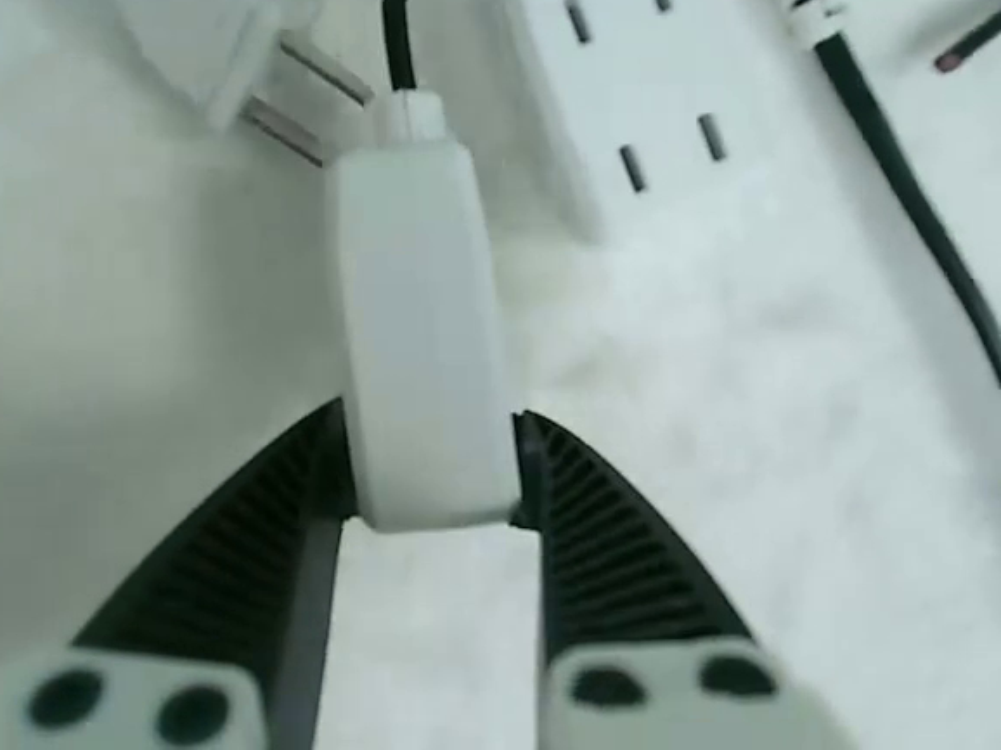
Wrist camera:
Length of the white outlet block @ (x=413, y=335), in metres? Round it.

0.06

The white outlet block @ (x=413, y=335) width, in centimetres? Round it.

2

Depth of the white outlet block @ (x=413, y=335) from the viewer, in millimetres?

107

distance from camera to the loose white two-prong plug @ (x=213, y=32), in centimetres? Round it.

14

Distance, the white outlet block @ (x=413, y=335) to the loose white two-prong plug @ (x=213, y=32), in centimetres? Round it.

7

